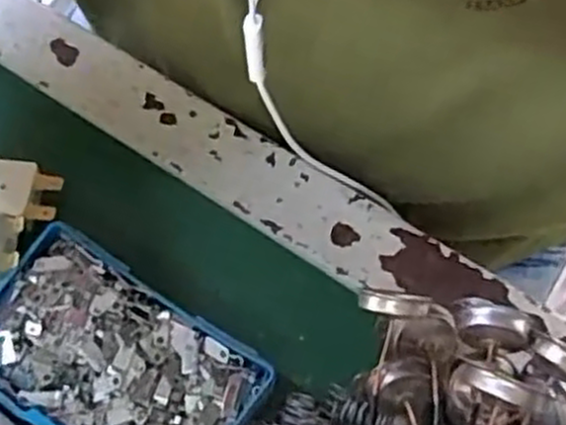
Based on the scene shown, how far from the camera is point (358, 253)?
0.349 meters

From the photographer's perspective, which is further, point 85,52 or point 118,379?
point 85,52

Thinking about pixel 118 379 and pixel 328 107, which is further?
pixel 328 107

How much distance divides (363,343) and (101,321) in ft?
0.357

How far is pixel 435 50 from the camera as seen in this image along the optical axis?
1.059 ft

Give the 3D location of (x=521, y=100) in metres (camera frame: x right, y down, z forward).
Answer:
(0.093, -0.044, 0.312)

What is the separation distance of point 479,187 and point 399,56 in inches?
2.70

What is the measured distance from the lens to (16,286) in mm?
320

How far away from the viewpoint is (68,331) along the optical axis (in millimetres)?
315

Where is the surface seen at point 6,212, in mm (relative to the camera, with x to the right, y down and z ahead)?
(-118, 0, 333)

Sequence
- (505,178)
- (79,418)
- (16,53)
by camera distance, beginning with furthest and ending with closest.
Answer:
(16,53) > (505,178) > (79,418)

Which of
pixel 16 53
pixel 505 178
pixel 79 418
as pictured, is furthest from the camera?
pixel 16 53

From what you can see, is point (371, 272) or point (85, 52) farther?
point (85, 52)

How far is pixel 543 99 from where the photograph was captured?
0.304 meters

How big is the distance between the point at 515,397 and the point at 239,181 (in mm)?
172

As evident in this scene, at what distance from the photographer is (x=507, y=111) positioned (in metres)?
0.319

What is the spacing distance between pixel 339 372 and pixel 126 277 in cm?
9.6

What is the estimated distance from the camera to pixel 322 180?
362mm

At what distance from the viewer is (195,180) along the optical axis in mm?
362

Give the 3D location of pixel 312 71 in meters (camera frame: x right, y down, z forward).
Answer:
(0.013, -0.064, 0.357)

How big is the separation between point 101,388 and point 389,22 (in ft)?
0.615

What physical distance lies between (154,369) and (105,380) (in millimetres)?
20

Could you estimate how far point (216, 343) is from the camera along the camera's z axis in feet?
1.033
